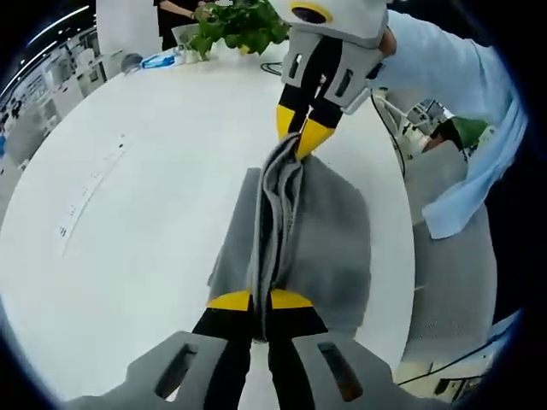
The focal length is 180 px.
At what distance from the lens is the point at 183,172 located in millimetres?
244

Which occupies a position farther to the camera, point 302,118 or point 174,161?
point 174,161

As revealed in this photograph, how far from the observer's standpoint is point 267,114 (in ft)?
1.134

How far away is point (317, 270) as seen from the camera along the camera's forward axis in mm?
187

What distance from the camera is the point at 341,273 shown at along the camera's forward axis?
19.1 cm

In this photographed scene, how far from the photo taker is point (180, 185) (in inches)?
9.19

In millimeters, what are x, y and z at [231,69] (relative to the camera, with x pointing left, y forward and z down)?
(124, 467, -463)

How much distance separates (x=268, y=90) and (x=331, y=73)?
0.351 meters

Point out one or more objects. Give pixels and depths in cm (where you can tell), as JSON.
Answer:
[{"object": "towel", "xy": [333, 248], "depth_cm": 20.5}, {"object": "grey chair", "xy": [452, 283]}, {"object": "cable", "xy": [264, 66]}, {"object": "thin printed strip", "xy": [90, 184]}, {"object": "potted plant", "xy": [238, 21]}]

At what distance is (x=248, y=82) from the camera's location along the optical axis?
421 mm

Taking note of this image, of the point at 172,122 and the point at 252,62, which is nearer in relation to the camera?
the point at 172,122

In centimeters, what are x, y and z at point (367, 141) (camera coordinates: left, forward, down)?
(-23.9, 37.1, -16.2)

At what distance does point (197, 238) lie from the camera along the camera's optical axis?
0.203 meters

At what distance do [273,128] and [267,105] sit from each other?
93 mm

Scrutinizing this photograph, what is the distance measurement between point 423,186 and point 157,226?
0.503m

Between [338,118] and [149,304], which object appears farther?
[149,304]

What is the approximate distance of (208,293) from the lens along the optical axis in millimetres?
175

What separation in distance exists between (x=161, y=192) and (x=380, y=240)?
335 millimetres
